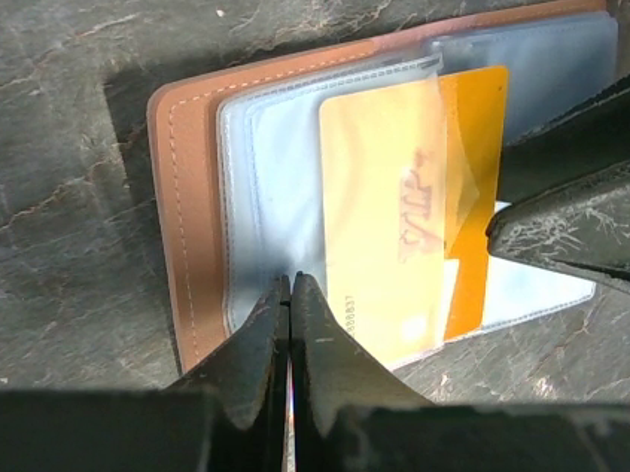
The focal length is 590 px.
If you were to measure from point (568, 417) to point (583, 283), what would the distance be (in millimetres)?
198

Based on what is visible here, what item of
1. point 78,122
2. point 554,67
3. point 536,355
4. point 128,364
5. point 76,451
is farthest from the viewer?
point 536,355

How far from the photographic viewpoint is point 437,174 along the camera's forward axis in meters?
0.155

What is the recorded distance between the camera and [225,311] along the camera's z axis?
0.143 metres

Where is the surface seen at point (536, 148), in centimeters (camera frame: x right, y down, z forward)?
(6.1, -2.4, 16.1)

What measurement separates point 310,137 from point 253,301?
0.043 meters

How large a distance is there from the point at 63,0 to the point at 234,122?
0.132 ft

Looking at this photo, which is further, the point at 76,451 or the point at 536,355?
the point at 536,355

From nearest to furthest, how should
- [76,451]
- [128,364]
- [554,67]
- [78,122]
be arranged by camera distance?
[76,451] < [78,122] < [128,364] < [554,67]

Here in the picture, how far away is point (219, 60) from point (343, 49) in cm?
2.9

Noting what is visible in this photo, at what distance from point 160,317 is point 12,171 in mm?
48

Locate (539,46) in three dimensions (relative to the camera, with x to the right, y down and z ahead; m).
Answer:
(0.063, -0.053, 0.162)

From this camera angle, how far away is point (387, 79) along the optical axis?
13.8 centimetres

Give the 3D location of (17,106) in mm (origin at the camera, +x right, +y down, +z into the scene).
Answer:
(-57, -25, 108)

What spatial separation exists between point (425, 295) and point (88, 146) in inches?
3.99

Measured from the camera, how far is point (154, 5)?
0.382 feet

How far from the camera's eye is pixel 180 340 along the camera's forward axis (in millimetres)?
142

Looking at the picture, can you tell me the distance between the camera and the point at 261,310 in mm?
118

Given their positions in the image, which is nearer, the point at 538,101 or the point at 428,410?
the point at 428,410

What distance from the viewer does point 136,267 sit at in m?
0.133

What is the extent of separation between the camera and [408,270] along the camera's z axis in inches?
6.48

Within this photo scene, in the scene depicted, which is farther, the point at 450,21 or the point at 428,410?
the point at 450,21

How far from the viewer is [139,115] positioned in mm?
122
